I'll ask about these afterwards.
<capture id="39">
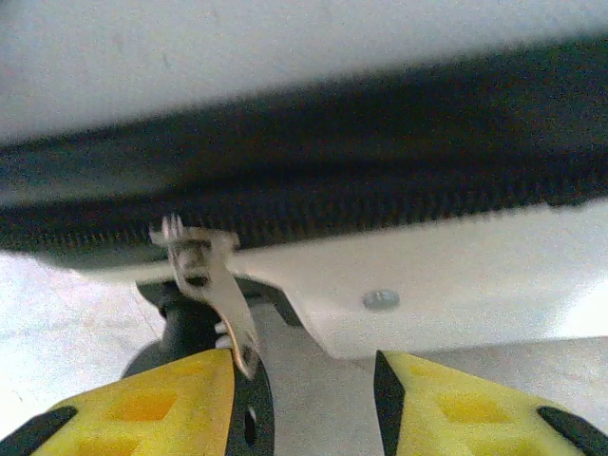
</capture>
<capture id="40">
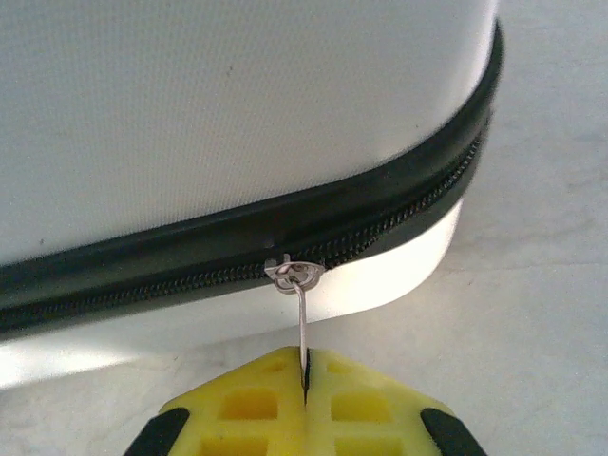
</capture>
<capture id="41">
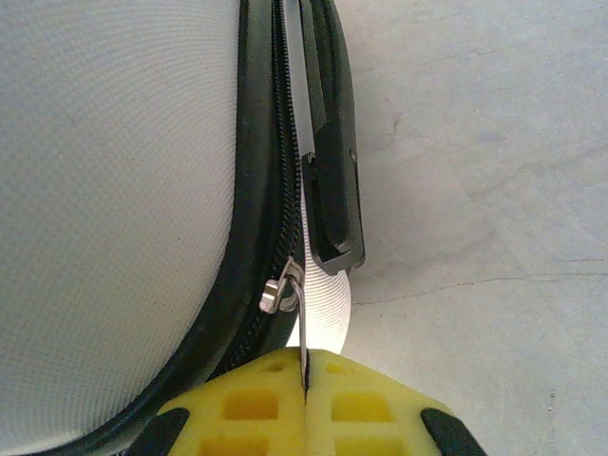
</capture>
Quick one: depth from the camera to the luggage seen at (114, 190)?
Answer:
68 millimetres
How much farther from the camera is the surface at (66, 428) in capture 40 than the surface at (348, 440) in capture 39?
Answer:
68 millimetres
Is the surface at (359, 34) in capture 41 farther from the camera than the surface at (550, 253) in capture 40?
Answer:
yes
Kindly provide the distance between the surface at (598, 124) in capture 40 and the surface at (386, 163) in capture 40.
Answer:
191 millimetres
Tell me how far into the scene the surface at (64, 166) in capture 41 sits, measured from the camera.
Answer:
63 millimetres
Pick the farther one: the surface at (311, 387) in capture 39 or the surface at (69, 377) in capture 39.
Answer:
the surface at (69, 377) in capture 39
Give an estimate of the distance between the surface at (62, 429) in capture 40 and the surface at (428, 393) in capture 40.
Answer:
209 millimetres
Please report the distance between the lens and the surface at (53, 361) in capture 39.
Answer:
210 millimetres
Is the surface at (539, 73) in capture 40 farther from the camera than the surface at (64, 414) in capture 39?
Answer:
yes
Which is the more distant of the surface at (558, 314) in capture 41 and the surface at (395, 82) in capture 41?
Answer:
the surface at (395, 82) in capture 41
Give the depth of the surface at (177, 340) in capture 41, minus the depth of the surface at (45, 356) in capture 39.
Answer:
-135 millimetres
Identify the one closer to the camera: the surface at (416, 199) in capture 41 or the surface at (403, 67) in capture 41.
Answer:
the surface at (416, 199) in capture 41
